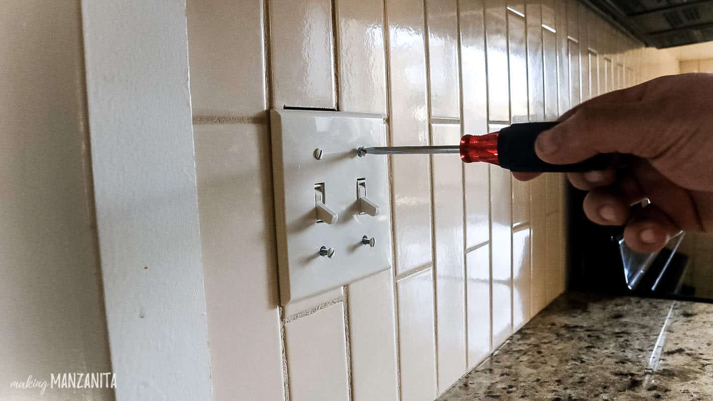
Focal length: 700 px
Which has the larger depth value, the screwdriver or the metal screwdriver shaft?
the metal screwdriver shaft
Longest visible extent of the white switch plate cover?
0.121 m
will need to grip the metal screwdriver shaft, how wide is it
0.005 m
How far back from the lens is the white switch plate cover?
0.481 m
How far should the jaws open to grab the black rubber grip?
0.028 m
Can you tell how far the black rubber grip is from the camera?
0.387 m
